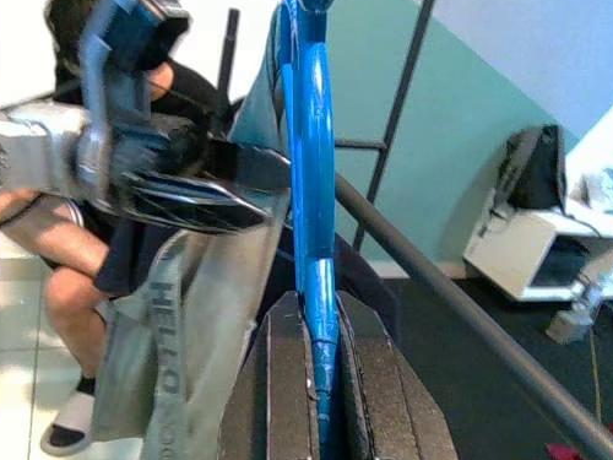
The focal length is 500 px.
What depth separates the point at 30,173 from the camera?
308mm

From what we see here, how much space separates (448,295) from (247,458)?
0.260 meters

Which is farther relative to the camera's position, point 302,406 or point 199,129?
point 199,129

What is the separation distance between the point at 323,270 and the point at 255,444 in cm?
3.6

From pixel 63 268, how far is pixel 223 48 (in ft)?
1.754

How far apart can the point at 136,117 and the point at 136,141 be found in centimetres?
1.6

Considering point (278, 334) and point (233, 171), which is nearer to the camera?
point (278, 334)

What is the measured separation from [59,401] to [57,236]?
0.490 metres

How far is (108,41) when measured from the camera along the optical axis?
0.266 metres

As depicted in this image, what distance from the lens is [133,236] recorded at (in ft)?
2.337

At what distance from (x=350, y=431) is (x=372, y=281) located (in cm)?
45.8

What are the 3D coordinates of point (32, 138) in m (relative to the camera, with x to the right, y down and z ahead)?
(-0.172, -0.058, 0.299)

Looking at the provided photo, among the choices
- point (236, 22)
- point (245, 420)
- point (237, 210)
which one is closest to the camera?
point (245, 420)

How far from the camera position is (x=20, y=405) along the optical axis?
43.17 inches

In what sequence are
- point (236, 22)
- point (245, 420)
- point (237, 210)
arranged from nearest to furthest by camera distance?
point (245, 420) < point (237, 210) < point (236, 22)

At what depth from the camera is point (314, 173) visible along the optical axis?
0.093 m

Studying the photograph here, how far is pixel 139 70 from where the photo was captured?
0.278 metres

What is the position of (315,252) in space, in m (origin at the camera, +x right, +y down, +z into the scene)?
(0.002, 0.004, 0.094)

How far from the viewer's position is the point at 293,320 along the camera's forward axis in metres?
0.087

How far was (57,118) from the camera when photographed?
0.304 m

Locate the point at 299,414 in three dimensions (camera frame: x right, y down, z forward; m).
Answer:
(-0.001, 0.026, 0.068)

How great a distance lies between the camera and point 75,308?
0.912m

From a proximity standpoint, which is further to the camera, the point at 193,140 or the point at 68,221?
the point at 68,221
